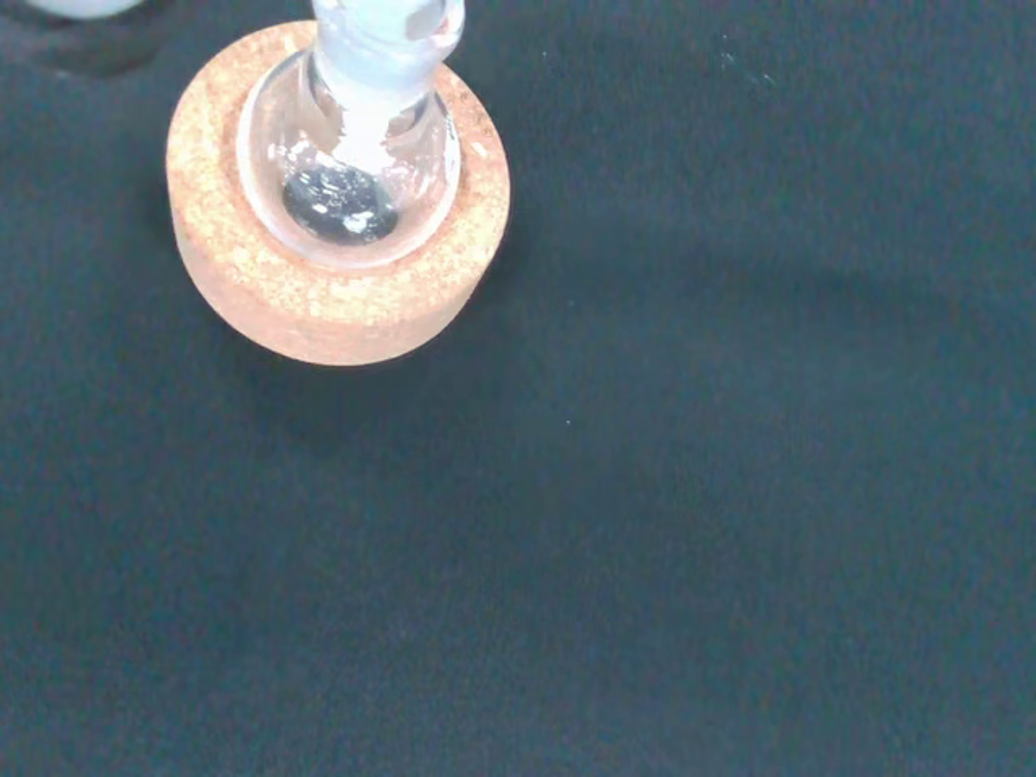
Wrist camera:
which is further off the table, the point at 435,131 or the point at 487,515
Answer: the point at 435,131
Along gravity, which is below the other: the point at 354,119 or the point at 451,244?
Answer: the point at 451,244
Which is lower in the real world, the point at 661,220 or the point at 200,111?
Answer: the point at 661,220
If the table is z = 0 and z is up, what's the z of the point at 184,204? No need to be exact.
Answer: 1 in
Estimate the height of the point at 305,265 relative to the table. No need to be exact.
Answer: 1 in
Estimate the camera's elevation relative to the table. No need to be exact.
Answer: 9 in
